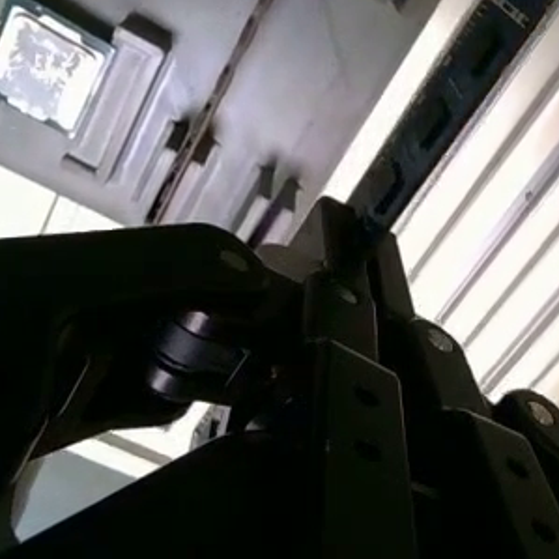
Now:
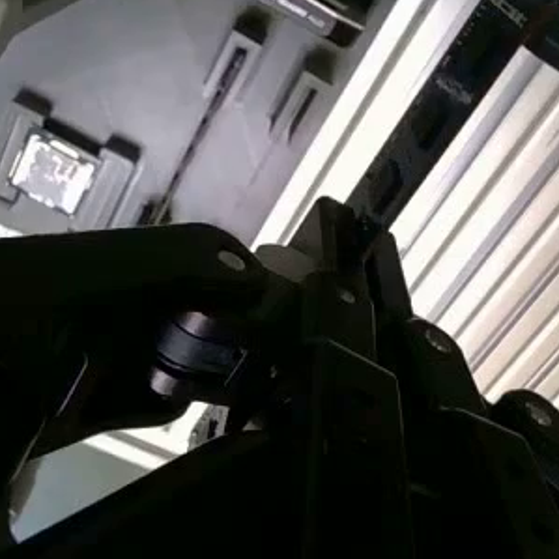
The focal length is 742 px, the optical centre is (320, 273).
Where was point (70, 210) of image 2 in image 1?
[68, 125]
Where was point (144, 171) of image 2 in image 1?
[177, 68]
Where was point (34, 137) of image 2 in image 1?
[16, 10]
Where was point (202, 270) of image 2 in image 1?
on the gripper
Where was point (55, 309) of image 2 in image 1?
on the gripper
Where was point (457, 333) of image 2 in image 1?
out of view
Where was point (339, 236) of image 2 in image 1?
on the gripper
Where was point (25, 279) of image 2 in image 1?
on the gripper
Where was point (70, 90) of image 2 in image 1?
out of view
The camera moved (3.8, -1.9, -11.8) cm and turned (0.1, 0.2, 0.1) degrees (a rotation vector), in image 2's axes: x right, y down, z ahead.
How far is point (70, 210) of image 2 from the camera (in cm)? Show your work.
In image 1: (68, 125)
Lens distortion: small
Without the rotation = (68, 125) rotated by (-0.1, -0.2, -0.1) degrees = (65, 127)
Shift in y = 127 - 210 = -83 px
Pixels from centre = 127 - 273 = -146 px
Depth = (focal length * move down - pixels from centre * move ahead) / shift = (742 * (-1.9) - (-146) * (-11.8)) / (-83) = (-1409.8 - 1722.8) / (-83) = -3132.6 / (-83) = 37.7 cm
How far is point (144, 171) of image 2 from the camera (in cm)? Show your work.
In image 1: (177, 68)
Lens distortion: small
Without the rotation = (177, 68) rotated by (-0.1, -0.2, -0.1) degrees = (174, 70)
Shift in y = 70 - 171 = -101 px
Pixels from centre = 70 - 273 = -203 px
Depth = (focal length * move down - pixels from centre * move ahead) / shift = (742 * (-1.9) - (-203) * (-11.8)) / (-101) = (-1409.8 - 2395.4) / (-101) = -3805.2 / (-101) = 37.7 cm
